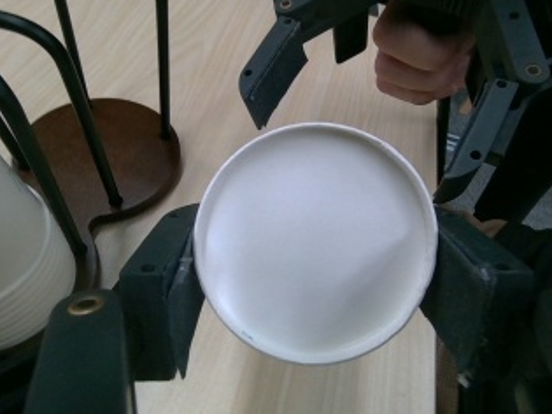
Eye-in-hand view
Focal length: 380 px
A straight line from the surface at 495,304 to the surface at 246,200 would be 5.3 centimetres long.
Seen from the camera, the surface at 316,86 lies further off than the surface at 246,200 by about 27.0 centimetres.
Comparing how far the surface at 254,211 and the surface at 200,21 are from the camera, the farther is the surface at 200,21.
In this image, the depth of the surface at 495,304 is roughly 6.9 centimetres.
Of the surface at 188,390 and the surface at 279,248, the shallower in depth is the surface at 279,248.
